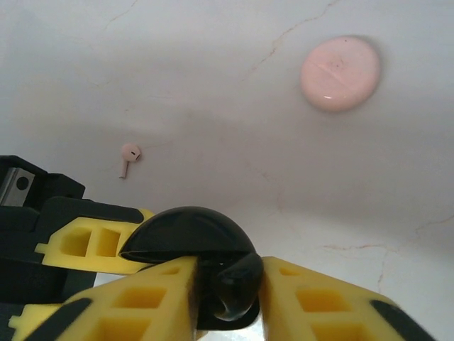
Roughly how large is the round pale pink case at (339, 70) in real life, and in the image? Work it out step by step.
Actual span ~ 4.7 cm
Edges: (325, 42), (356, 105)
Span in the image = sqrt((356 - 325)**2 + (105 - 42)**2) = 70 px
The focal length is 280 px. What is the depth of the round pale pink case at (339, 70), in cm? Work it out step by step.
Depth = focal length * actual span / span in the image = 280 * 4.7 / 70 = 18.8 cm
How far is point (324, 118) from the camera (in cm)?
19.5
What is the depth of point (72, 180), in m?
0.148
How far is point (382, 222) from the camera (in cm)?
17.2
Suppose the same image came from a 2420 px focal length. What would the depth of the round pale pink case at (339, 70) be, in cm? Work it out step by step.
Depth = focal length * actual span / span in the image = 2420 * 4.7 / 70 = 162.5 cm
